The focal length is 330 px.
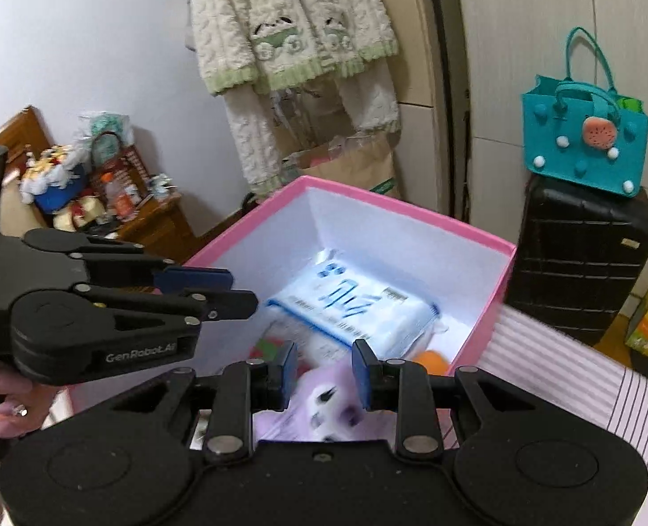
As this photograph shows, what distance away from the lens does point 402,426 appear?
0.207 ft

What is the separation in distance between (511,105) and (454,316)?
74.2 cm

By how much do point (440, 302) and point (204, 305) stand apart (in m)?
0.203

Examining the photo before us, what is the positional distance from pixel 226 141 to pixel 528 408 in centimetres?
153.8

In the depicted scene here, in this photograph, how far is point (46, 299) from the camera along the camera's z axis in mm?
104

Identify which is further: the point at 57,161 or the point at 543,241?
the point at 57,161

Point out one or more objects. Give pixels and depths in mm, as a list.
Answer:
- tissue pack (354, 304): 283 mm
- box (398, 208): 255 mm
- purple plush (327, 402): 213 mm

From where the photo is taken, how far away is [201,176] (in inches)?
54.62

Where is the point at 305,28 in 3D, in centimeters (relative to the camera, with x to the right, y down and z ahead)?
(-4.7, -60.9, 70.6)

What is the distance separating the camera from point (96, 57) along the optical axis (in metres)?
0.846

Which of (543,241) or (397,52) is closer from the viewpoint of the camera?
(543,241)

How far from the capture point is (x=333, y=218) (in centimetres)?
32.5

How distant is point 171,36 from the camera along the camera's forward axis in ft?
3.283

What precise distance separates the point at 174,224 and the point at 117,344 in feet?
3.333

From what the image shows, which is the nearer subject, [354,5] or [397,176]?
[354,5]

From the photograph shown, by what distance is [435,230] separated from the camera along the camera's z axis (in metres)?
0.240

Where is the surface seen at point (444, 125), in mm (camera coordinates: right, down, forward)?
(420, -486, 1046)

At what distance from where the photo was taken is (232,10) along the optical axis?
599 millimetres
